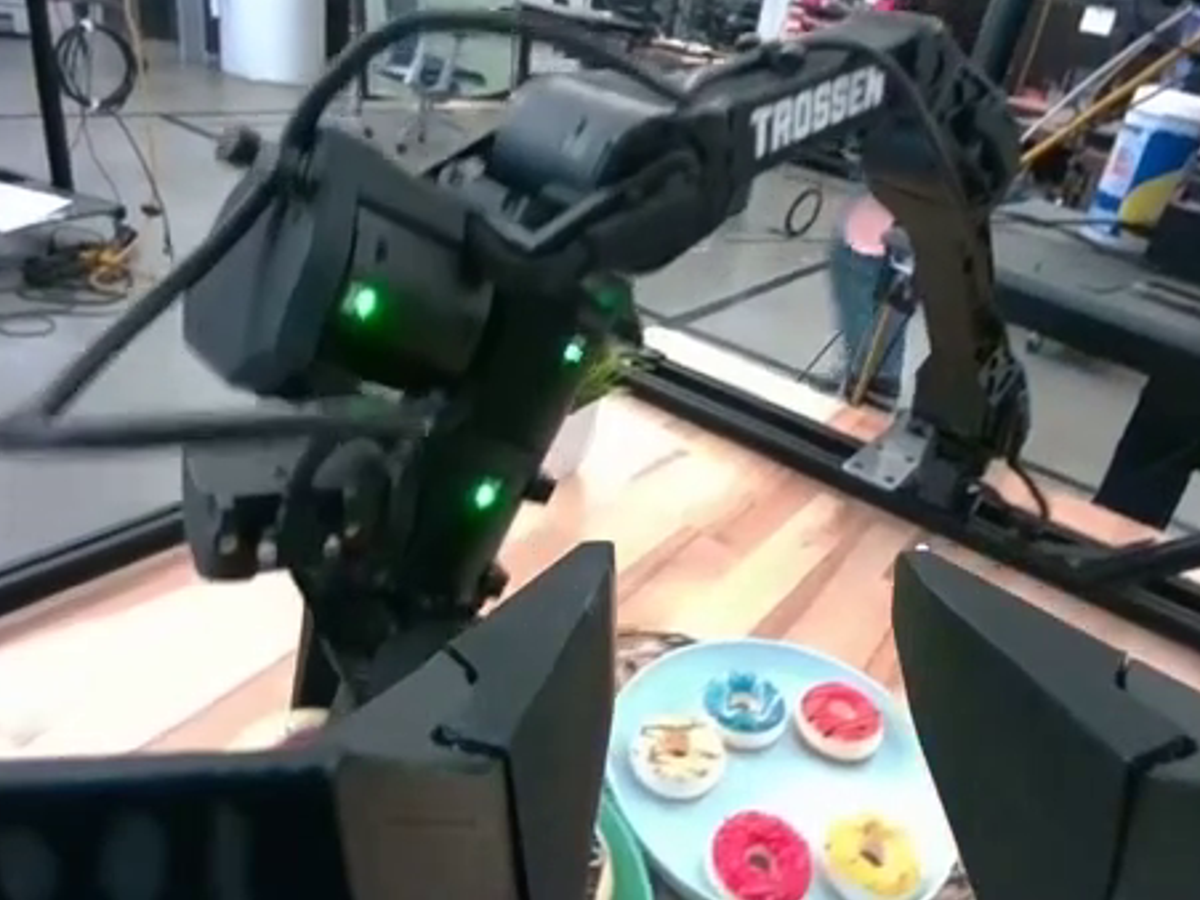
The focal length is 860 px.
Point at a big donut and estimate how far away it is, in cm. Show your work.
Position in the image: (762, 856)
Edges: (709, 858), (810, 858)
Span in pixels = 810 - 709 = 101 px
Actual span: about 4.7 cm
Distance from the camera = focal length * actual span / span in pixels = 860 * 4.7 / 101 = 40.0 cm
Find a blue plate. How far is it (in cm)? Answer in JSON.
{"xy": [802, 786], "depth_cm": 45.1}
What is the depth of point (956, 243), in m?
0.51
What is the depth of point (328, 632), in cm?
26.2
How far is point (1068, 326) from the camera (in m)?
0.96
